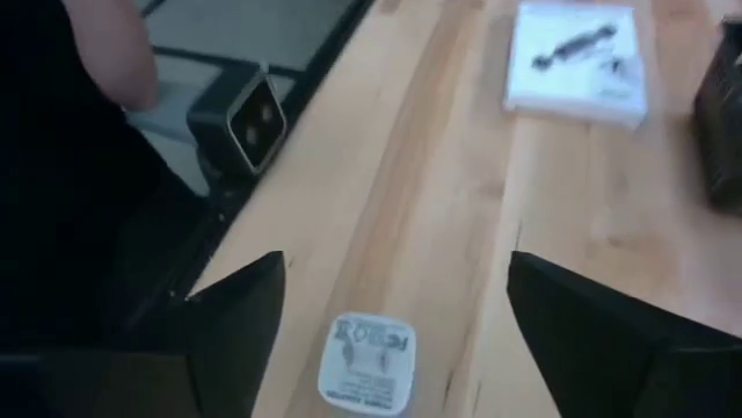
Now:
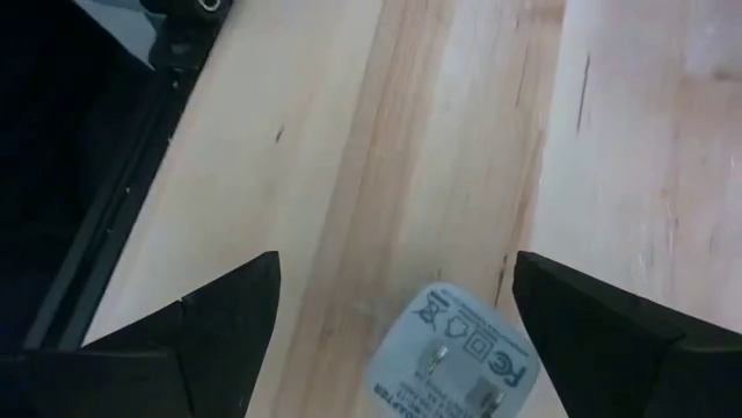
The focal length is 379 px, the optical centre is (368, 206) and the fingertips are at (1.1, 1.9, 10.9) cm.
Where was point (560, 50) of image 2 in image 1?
[500, 217]
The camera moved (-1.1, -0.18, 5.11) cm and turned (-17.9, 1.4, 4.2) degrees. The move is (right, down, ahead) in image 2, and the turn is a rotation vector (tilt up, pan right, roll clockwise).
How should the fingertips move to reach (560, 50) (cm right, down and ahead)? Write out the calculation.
Match in image 1: (500, 217)
Lens distortion: small
Corrected for the turn = (500, 217) rotated by (17.9, -1.4, -4.2) degrees = (491, 86)
Disparity in x = 491 - 560 = -69 px
Pixels from centre = 491 - 368 = 123 px
Depth = (focal length * move right - pixels from centre * move ahead) / disparity = (379 * (-1.1) - 123 * 5.11) / (-69) = (-416.9 - 628.53) / (-69) = -1045.43 / (-69) = 15.2 cm
Right of the camera = (x - centre x) * depth / focal length = (560 - 368) * 15.2 / 379 = 7.7 cm
Down from the camera = (y - centre y) * depth / focal length = (50 - 206) * 15.2 / 379 = -6.3 cm
From the fingertips = (right, down, depth) - fingertips = (7.7, -6.3, 15.2) - (1.1, 1.9, 10.9) = (6.6, -8.2, 4.3) cm
Between the fingers? no
